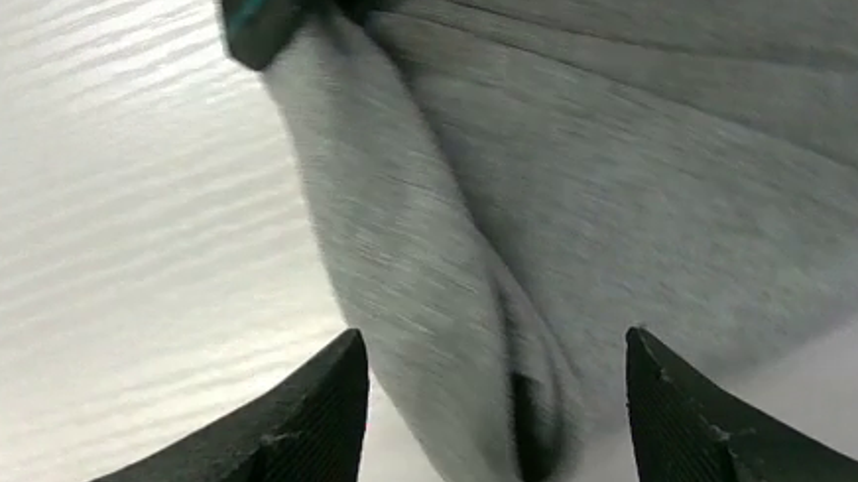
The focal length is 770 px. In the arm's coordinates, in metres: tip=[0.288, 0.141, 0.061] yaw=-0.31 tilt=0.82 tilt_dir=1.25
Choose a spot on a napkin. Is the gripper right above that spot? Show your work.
Napkin: at (526, 427)
Going straight down, the gripper lands at: (492, 328)
Offset right in the image ~ 0.009 m
Offset up in the image ~ -0.027 m
Image right, in the arm's axes = (cos(yaw), sin(yaw)) = (cos(-0.31), sin(-0.31)) = (0.952, -0.305)
Image up, in the arm's axes = (-sin(yaw), cos(yaw)) = (0.305, 0.952)
Move = offset right * image right + offset up * image up = 0.009 * (0.952, -0.305) + (-0.027) * (0.305, 0.952) = (0.000, -0.028) m
Target = tip + move = (0.288, 0.141) + (0.000, -0.028) = (0.288, 0.113) m
Length of the move = sqrt(0.000**2 + (-0.028)**2) = 0.028 m
Lined up (within 0.02 m)? 0.028 >= 0.02, so no
